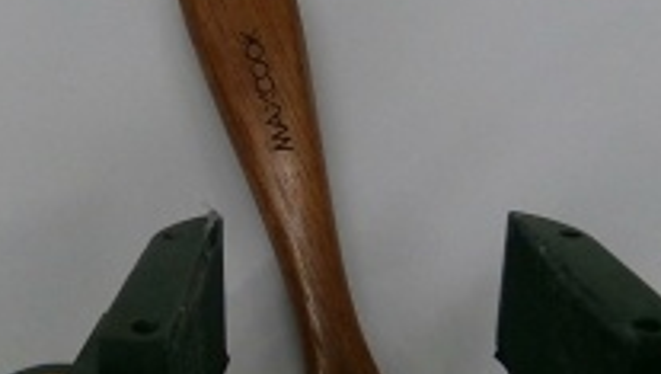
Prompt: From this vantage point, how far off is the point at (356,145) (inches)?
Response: 5.8

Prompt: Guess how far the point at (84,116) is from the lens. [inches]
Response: 5.6

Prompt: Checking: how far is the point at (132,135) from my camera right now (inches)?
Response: 5.6

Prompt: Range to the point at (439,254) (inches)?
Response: 5.7

